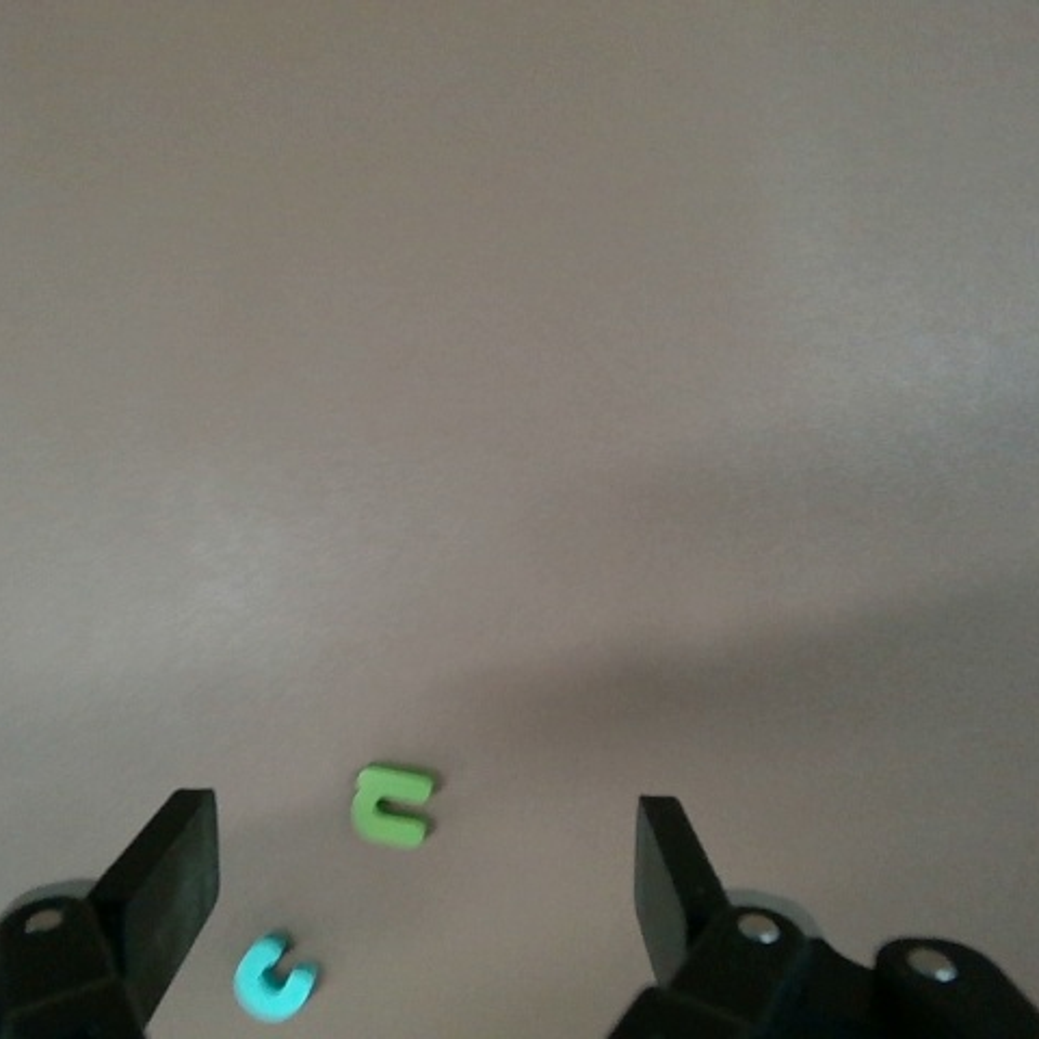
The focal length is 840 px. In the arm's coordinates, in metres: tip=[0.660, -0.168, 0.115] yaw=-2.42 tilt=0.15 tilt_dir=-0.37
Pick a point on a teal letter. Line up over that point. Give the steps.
Teal letter: pixel (267, 977)
Spot straight below the gripper: (474, 726)
Error right in the image ≈ -0.071 m
Error up in the image ≈ -0.082 m
Image right, in the arm's axes = (cos(yaw), sin(yaw)) = (cos(-2.42), sin(-2.42)) = (-0.751, -0.661)
Image up, in the arm's axes = (-sin(yaw), cos(yaw)) = (0.661, -0.751)
Move = error right × image right + error up × image up = -0.071 × (-0.751, -0.661) + (-0.082) × (0.661, -0.751) = (-0.001, 0.109) m
New position = tip + move = (0.660, -0.168) + (-0.001, 0.109) = (0.659, -0.059) m
Distance to move = √((-0.001)² + 0.109²) = 0.109 m
Already lined up (within 0.02 m)? 0.109 ≥ 0.02, so no
